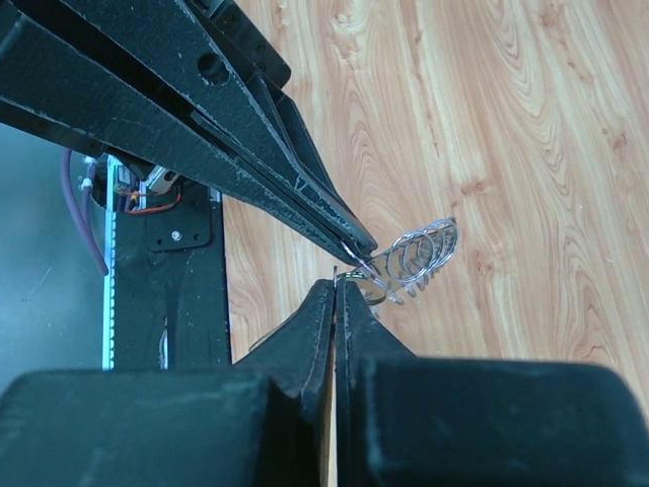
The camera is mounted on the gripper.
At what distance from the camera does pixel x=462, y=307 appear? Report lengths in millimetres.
448 millimetres or so.
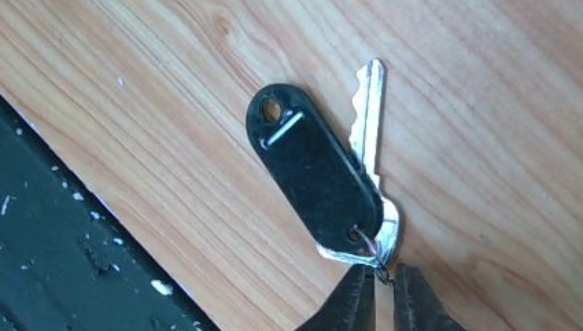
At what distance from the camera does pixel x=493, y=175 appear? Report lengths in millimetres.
134 millimetres or so.
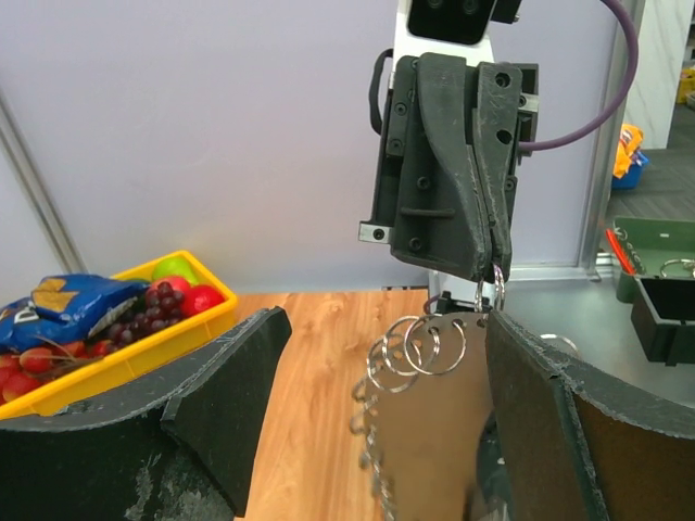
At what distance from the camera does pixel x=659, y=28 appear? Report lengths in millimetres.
3196 millimetres or so.
